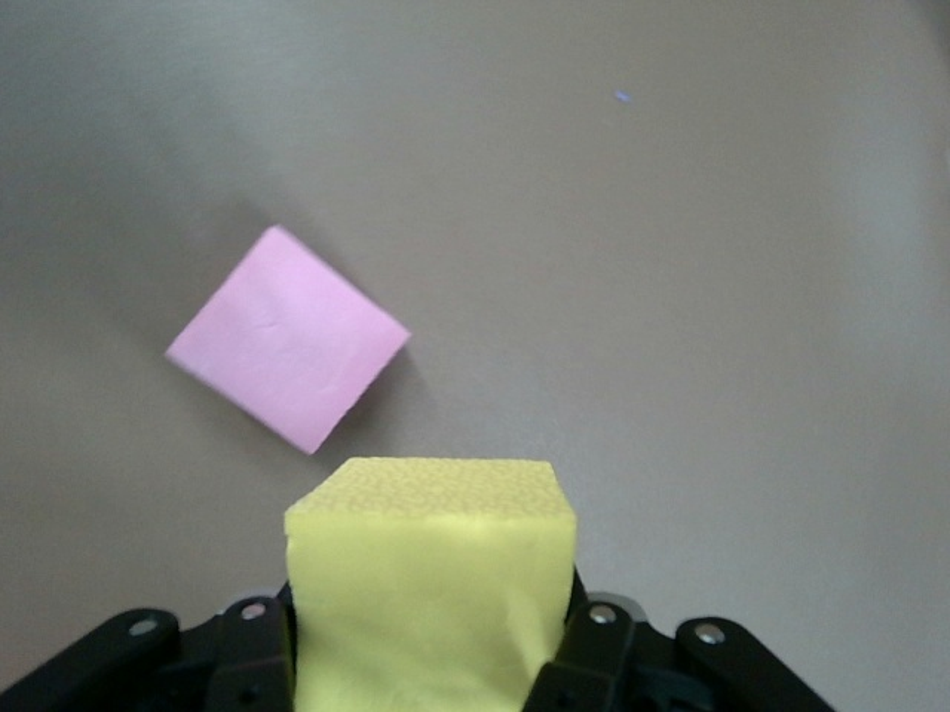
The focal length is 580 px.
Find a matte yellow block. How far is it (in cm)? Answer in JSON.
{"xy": [431, 567], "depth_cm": 11.3}
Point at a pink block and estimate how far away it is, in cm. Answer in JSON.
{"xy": [288, 341], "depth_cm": 20.9}
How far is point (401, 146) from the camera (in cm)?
26.6
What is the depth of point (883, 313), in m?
0.336
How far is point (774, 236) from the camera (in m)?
0.314
